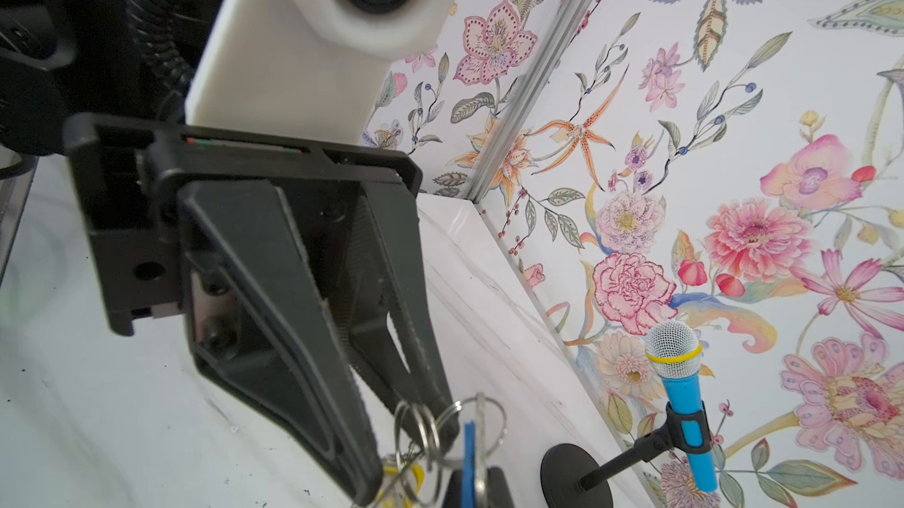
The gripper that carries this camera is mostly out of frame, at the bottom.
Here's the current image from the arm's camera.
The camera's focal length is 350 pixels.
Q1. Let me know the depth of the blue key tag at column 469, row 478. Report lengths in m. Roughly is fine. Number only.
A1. 0.08

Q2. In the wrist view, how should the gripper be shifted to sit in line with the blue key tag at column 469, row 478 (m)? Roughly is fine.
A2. right 0.00, up 0.02

